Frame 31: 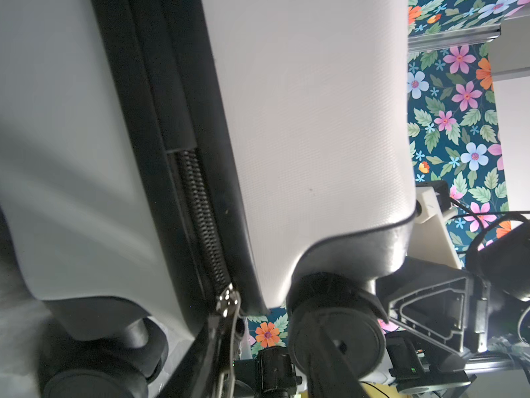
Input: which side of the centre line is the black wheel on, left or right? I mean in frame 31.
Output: left
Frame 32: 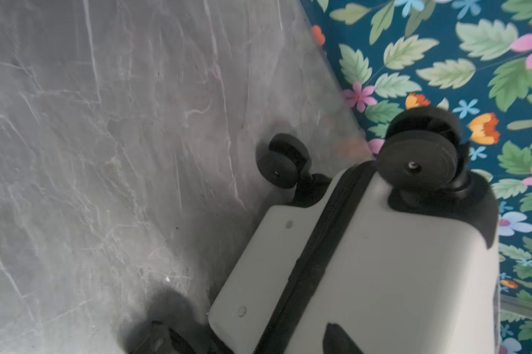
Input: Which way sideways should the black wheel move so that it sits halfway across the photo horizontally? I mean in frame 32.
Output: left
